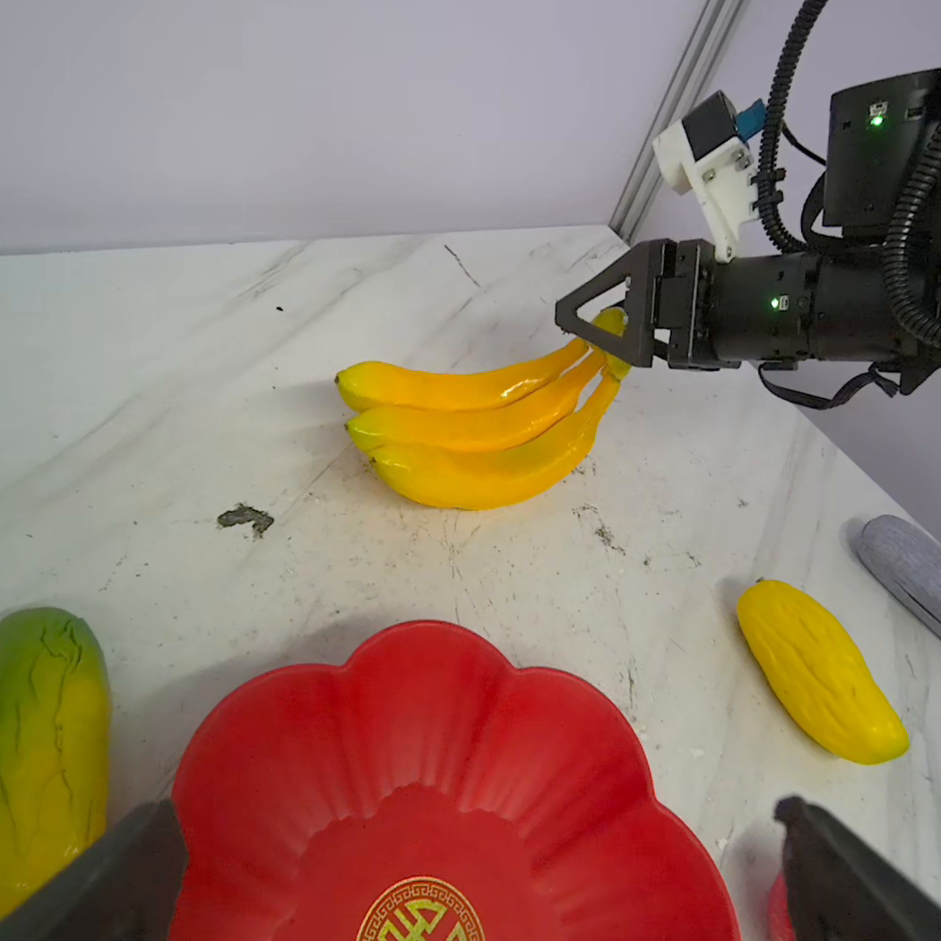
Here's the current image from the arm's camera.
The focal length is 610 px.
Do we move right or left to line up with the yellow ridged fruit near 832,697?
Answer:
right
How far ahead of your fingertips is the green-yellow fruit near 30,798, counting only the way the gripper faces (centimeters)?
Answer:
9.2
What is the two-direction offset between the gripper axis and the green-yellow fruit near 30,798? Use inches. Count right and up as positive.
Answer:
-6.5, -4.1
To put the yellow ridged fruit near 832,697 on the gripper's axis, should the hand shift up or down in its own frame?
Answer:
down
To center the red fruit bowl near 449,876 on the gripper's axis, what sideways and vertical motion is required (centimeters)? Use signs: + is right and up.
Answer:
-1.5, -18.8
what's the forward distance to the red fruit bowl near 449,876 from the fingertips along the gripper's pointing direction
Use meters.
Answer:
0.118
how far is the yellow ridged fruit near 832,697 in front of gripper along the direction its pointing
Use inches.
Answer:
8.6
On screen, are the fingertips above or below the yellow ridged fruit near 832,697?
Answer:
below
